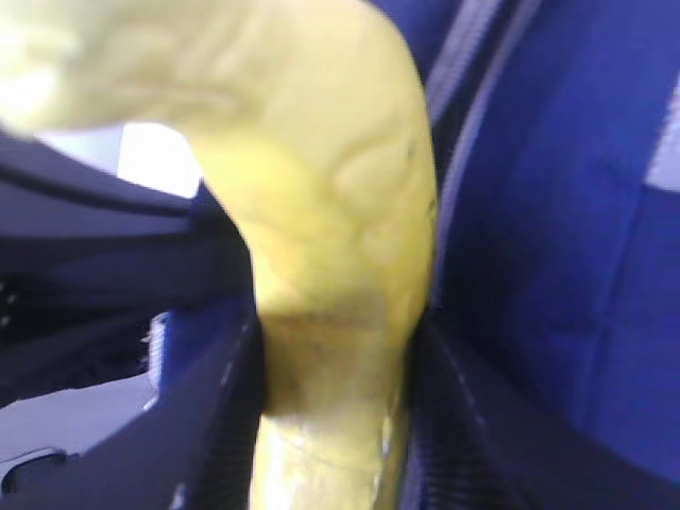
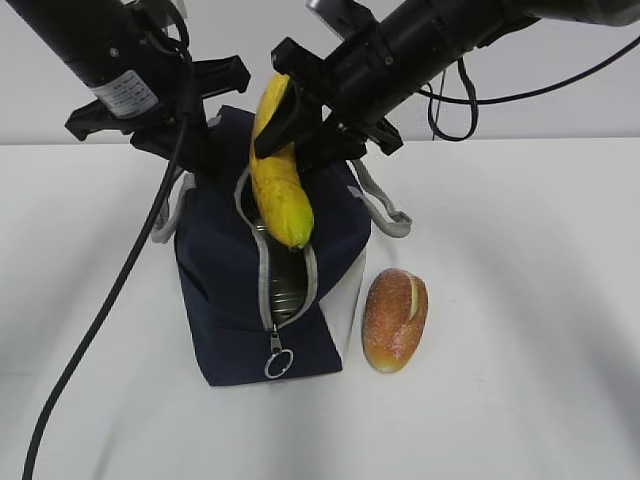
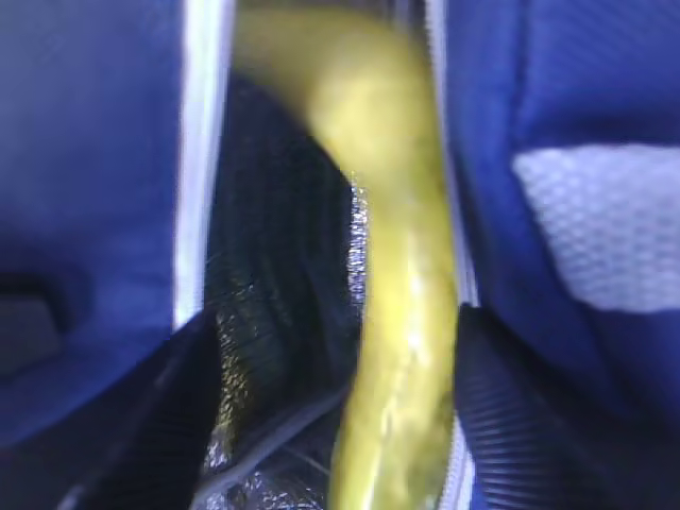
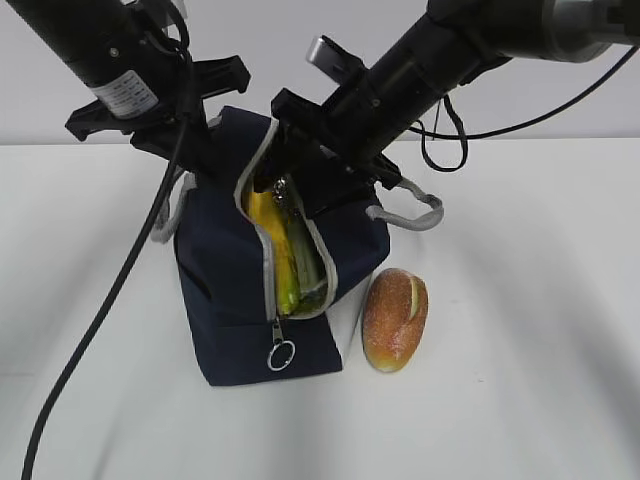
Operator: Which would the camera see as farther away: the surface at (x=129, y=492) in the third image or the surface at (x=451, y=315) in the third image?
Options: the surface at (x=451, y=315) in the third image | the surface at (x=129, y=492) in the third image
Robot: the surface at (x=451, y=315) in the third image
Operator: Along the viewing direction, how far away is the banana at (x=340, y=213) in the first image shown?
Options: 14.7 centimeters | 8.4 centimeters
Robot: 8.4 centimeters
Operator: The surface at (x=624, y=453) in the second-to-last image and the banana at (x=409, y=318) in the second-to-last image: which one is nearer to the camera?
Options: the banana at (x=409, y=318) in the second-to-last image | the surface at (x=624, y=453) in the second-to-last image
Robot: the surface at (x=624, y=453) in the second-to-last image
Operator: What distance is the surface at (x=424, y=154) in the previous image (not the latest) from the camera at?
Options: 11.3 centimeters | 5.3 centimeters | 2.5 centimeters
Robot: 11.3 centimeters
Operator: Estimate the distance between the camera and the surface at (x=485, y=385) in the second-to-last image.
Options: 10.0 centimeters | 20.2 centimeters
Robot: 10.0 centimeters
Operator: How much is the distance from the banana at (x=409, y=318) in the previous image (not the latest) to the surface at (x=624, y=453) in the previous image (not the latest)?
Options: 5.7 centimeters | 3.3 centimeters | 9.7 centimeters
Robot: 5.7 centimeters
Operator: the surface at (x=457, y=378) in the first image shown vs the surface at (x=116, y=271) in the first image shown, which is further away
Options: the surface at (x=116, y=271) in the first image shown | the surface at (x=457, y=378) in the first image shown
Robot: the surface at (x=116, y=271) in the first image shown
